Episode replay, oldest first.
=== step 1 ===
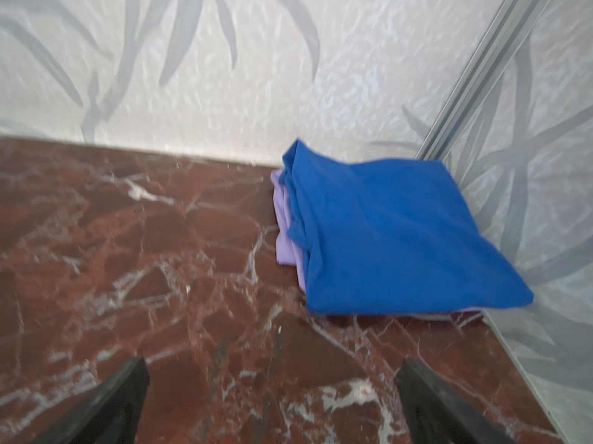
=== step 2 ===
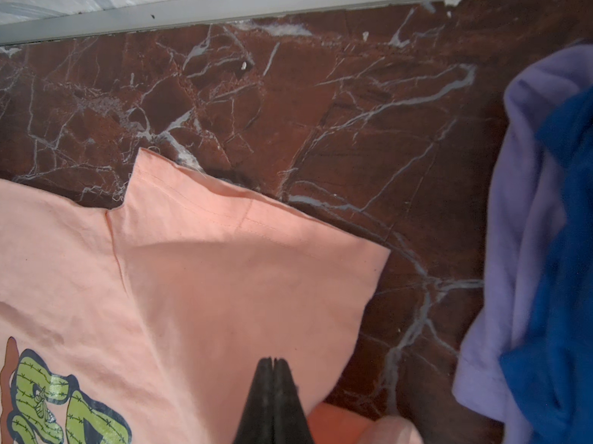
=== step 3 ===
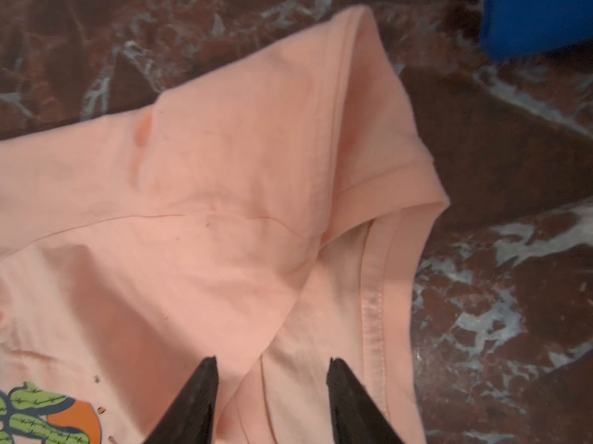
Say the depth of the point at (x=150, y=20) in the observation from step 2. It's about 0.220m away.
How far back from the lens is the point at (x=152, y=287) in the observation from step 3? The point at (x=152, y=287) in the observation from step 3 sits about 0.141m away.
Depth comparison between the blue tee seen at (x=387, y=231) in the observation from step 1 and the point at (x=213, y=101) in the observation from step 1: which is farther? The point at (x=213, y=101) in the observation from step 1 is deeper.
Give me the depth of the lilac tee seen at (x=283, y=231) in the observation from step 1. 0.329m or so.
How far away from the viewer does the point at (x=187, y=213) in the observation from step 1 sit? It's about 0.331m away.
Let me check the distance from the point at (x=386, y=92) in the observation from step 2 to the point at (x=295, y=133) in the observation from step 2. Roughly 0.057m in a straight line.
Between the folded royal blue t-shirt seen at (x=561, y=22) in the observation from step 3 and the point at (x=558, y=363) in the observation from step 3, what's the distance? Roughly 0.125m in a straight line.
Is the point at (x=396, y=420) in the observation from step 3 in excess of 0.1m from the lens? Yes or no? yes
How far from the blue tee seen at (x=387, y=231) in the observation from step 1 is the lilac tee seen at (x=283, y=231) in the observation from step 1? Just about 0.134m.
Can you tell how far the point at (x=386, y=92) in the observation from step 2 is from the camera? Around 0.158m.
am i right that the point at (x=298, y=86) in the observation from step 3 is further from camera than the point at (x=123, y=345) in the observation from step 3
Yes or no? no
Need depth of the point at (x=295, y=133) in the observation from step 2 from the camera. Its depth is about 0.170m.
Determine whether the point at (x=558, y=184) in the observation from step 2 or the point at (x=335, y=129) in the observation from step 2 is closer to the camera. The point at (x=558, y=184) in the observation from step 2 is the nearer one.
